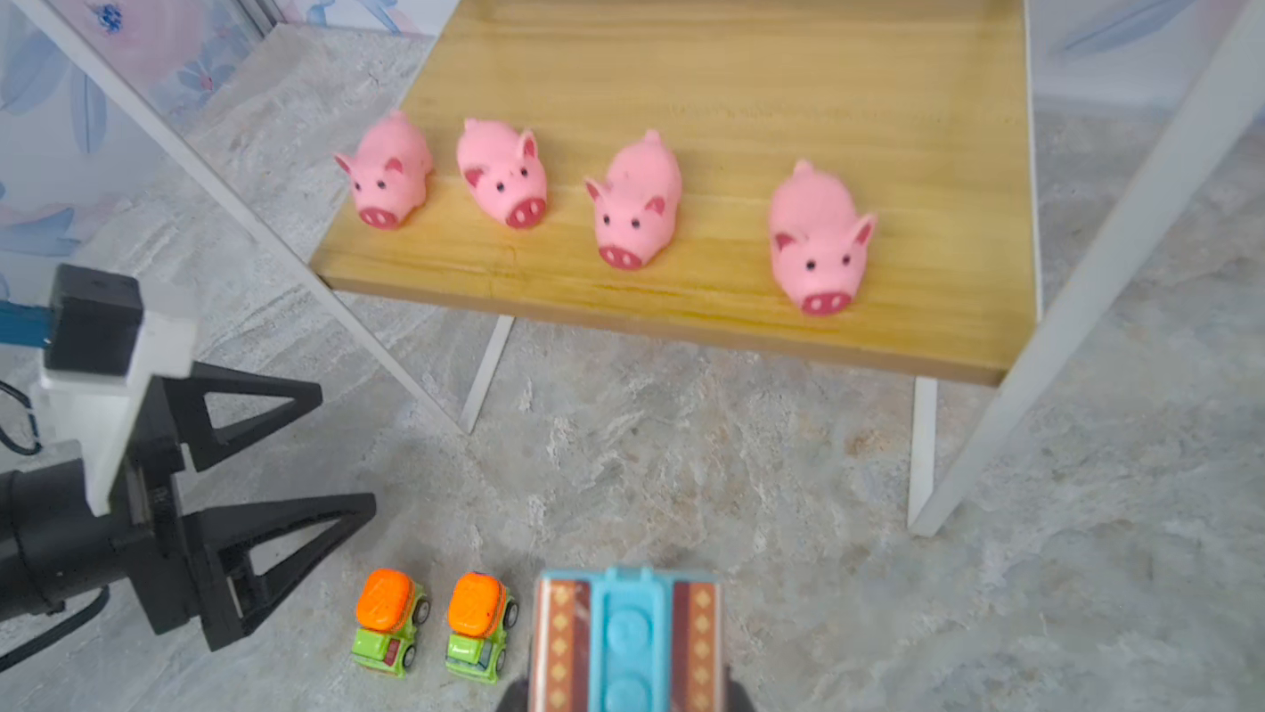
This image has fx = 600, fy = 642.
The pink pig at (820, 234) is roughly 1.3 inches across.
